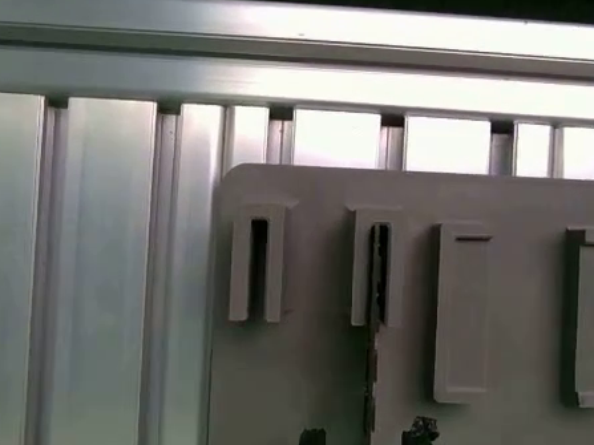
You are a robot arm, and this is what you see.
What's the as-the-crow-flies distance from the grey fixture tray near <306, 368> to the point at <525, 334>? A rough figure will do. Use a full sentence.

The distance of the grey fixture tray near <306, 368> from the point at <525, 334> is about 76 mm.

Estimate how far from the lens the point at <435, 126> is. A rough figure will do. Use a full sentence.

The camera is separated from the point at <435, 126> by 183 mm.

I'd like to know the distance between the point at <435, 126> and the point at <416, 81>. A rough figure will do. Use a full sentence.

A straight line from the point at <435, 126> to the point at <416, 81> would be 17 mm long.

What's the distance from my viewpoint to the grey fixture tray near <306, 368>? A rough figure will do. Use a full sentence.

The photo places the grey fixture tray near <306, 368> at a depth of 178 mm.

Work out how far the point at <64, 52> is from the point at <126, 110>. A rough figure will do. Use a full sentence.

The point at <64, 52> and the point at <126, 110> sit about 30 mm from each other.

How far does the camera sit from the point at <452, 145>? A rough figure will do. Use a full sentence.

By my estimate, the point at <452, 145> is 183 mm from the camera.

What is the distance between the camera and the point at <525, 334>? A rough figure will do. Use a full sentence.

The camera is separated from the point at <525, 334> by 175 mm.

The point at <166, 338> and the point at <452, 145>: distance? A rough figure will do. Use a full sentence.

The point at <452, 145> lies at a distance from the point at <166, 338> of about 120 mm.

